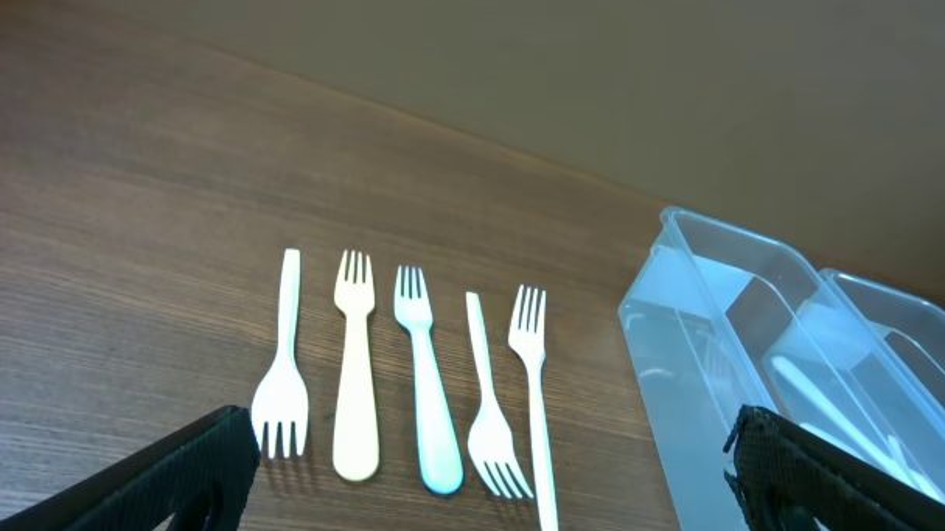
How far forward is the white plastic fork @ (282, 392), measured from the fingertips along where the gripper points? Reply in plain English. The fingertips would draw even with the white plastic fork @ (282, 392) after a forward move of 13.0 cm.
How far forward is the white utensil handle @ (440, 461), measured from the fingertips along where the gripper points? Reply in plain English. The fingertips would draw even with the white utensil handle @ (440, 461) after a forward move of 11.5 cm.
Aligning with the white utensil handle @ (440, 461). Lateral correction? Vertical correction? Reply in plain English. In the plane perpendicular to the gripper's axis, the tool must move to align with the white utensil handle @ (440, 461) by 3.0 cm left and 13.9 cm down.
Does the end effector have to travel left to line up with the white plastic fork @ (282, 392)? Yes.
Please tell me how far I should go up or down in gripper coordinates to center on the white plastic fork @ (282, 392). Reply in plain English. In the gripper frame, the vertical correction needed to align with the white plastic fork @ (282, 392) is 10.6 cm down.
